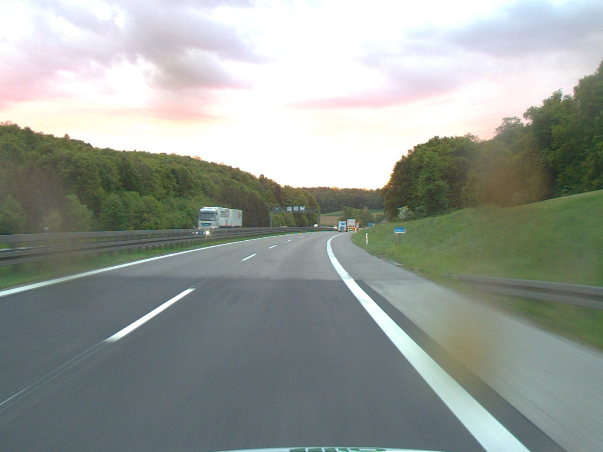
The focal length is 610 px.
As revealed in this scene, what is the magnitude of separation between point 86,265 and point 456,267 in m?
12.4

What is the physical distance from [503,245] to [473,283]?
23.1ft

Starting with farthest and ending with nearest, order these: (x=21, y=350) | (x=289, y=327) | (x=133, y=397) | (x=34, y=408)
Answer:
(x=289, y=327)
(x=21, y=350)
(x=133, y=397)
(x=34, y=408)

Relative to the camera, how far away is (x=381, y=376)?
6416 millimetres

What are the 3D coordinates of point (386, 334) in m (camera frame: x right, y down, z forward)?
(1.24, 1.51, 8.89)

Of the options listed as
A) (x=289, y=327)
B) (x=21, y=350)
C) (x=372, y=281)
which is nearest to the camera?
(x=21, y=350)

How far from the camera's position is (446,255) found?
2192 cm

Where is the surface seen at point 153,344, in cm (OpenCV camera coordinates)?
(-196, 149, 804)

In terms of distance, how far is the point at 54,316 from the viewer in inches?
413

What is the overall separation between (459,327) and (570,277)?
4.84 m

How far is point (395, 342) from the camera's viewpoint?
810cm

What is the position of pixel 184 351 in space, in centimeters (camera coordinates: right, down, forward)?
(-145, 148, 753)

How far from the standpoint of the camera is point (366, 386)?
5.85 meters

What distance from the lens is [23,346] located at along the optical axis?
7906mm

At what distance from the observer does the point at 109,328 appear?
9172mm

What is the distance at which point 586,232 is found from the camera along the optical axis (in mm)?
15681

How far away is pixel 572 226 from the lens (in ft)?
58.5

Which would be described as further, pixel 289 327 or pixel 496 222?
pixel 496 222

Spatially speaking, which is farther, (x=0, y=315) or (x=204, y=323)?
(x=0, y=315)

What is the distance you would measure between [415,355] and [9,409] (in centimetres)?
443

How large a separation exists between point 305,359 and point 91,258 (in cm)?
1721

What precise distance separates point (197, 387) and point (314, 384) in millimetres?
1171

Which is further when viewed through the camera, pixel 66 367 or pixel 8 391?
pixel 66 367
